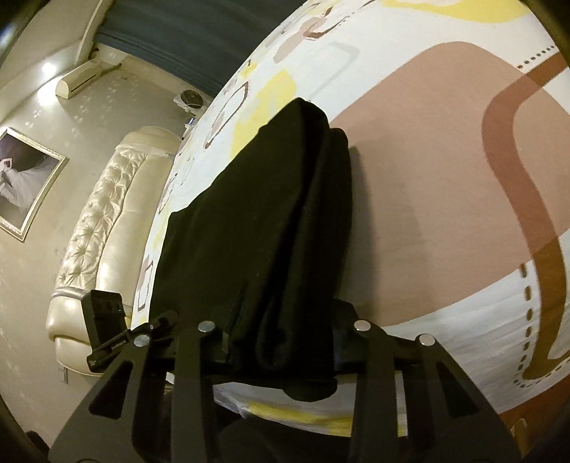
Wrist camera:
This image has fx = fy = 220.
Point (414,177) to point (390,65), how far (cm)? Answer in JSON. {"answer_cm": 13.5}
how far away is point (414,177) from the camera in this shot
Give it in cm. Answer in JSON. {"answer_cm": 11.1}
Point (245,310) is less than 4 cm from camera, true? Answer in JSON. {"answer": false}
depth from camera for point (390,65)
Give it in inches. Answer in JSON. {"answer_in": 5.8}
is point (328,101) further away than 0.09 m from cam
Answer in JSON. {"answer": true}
